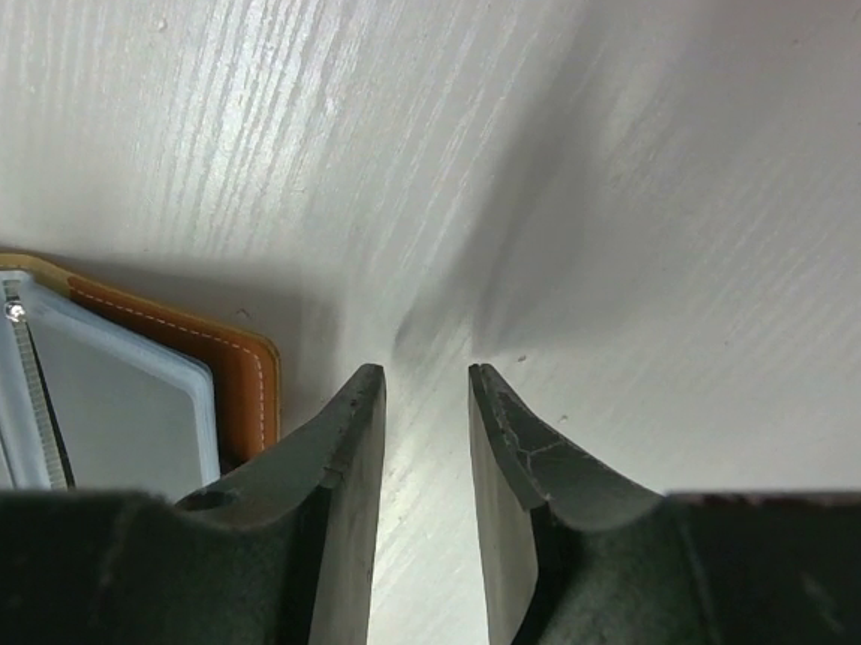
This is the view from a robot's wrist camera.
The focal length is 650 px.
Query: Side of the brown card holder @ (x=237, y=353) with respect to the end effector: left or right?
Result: left
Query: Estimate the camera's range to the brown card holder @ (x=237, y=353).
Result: 0.151 m
